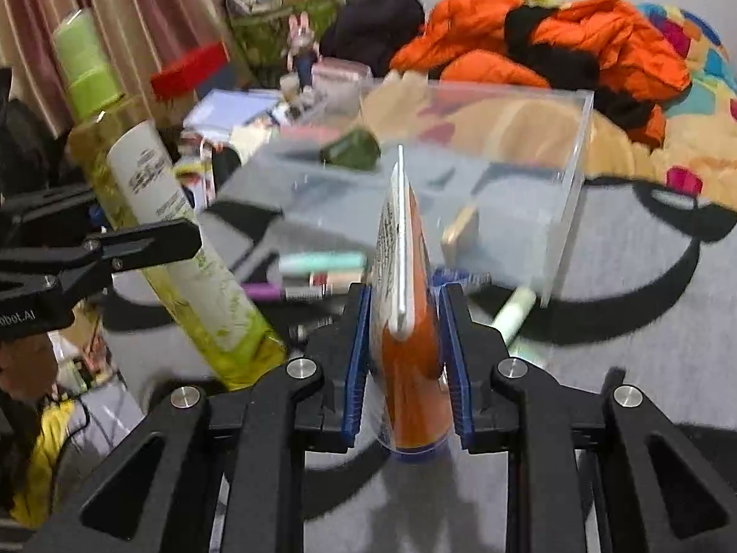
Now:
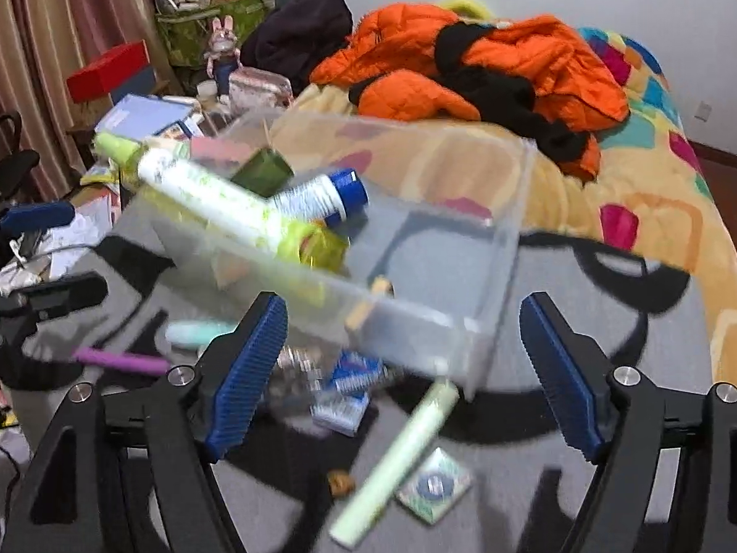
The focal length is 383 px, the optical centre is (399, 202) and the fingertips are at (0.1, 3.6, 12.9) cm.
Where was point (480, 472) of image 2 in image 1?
[554, 366]
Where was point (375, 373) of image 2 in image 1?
[465, 281]
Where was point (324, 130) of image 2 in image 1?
[408, 108]
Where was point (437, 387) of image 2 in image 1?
[518, 292]
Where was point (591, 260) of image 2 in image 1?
[648, 196]
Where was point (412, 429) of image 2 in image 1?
[496, 324]
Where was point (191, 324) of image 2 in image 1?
[301, 257]
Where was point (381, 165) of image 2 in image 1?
[463, 135]
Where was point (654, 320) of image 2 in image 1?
[706, 246]
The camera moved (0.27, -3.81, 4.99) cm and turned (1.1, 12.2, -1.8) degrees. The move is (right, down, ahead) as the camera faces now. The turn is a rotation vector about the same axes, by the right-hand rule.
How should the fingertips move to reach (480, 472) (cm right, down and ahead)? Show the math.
In image 1: (554, 366)
Lens distortion: too large to triangulate
Depth ≈ 16.4 cm
Right of the camera ≈ 4.3 cm
Down from the camera ≈ 14.5 cm
From the fingertips = (right, down, depth) - fingertips = (4.3, 14.5, 16.4) - (0.1, 3.6, 12.9) = (4.2, 10.9, 3.5) cm
Between the fingers? no
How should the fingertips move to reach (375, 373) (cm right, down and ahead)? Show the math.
In image 1: (465, 281)
Lens distortion: too large to triangulate
Depth ≈ 20.1 cm
Right of the camera ≈ -1.3 cm
Down from the camera ≈ 9.7 cm
From the fingertips = (right, down, depth) - fingertips = (-1.3, 9.7, 20.1) - (0.1, 3.6, 12.9) = (-1.4, 6.1, 7.2) cm
Between the fingers? no
